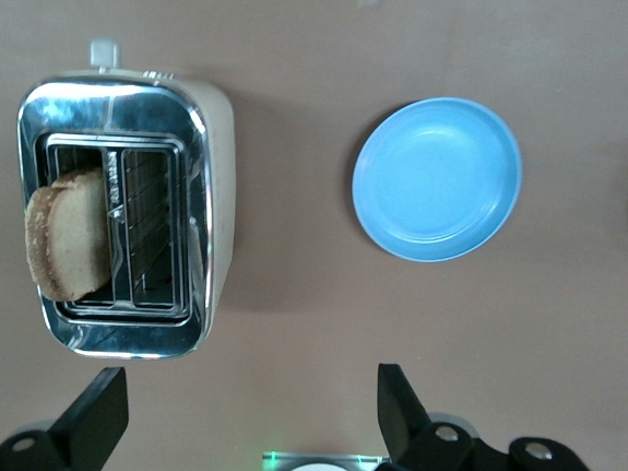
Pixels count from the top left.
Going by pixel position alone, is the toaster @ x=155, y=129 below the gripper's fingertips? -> no
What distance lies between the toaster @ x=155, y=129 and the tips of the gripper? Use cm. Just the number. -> 21.8
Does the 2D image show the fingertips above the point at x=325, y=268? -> no
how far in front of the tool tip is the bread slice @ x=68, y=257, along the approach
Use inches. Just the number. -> 6.4
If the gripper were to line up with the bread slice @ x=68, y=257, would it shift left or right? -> left
